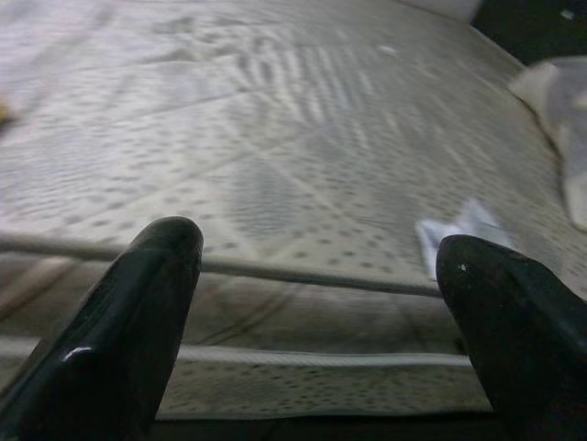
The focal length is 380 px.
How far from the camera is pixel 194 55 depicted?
489mm

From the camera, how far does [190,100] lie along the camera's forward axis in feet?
1.321

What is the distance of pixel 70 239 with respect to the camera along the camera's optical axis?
23.5 centimetres

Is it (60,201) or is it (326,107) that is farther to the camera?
(326,107)

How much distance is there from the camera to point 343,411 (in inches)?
15.11

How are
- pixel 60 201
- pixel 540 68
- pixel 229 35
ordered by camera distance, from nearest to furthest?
pixel 60 201 < pixel 229 35 < pixel 540 68

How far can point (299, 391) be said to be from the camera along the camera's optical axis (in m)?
0.326

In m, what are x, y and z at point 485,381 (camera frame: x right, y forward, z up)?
(0.040, 0.079, -0.034)

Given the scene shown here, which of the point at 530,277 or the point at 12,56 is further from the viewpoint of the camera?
the point at 12,56

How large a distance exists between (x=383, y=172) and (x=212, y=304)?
0.246m

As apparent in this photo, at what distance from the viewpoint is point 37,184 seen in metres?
0.260

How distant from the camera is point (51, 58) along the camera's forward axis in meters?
0.384

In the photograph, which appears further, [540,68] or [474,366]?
[540,68]

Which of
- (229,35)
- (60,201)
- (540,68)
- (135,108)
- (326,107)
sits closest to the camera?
(60,201)

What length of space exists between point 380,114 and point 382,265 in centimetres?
29.6

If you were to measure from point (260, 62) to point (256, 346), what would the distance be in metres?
0.417

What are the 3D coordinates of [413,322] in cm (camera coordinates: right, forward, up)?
(9.2, 29.8, -8.0)

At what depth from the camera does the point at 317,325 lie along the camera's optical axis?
276 millimetres

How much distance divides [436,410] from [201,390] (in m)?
0.267

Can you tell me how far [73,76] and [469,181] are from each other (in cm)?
45.5

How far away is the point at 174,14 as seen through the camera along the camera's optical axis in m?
0.579

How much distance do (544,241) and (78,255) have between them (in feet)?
1.470

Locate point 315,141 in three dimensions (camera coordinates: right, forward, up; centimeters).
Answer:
(1.9, 41.5, 8.9)
